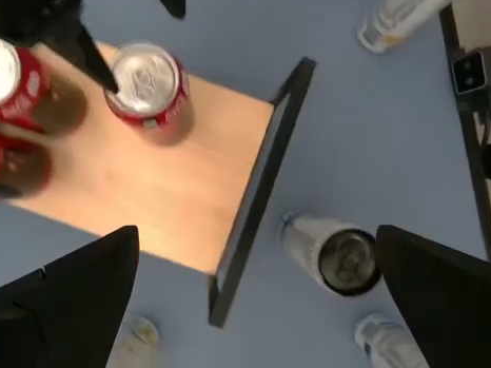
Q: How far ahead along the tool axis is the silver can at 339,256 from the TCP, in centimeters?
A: 13.6 centimeters
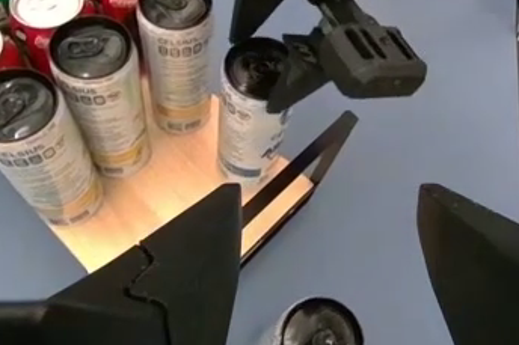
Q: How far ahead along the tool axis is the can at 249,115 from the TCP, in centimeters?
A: 23.6 centimeters
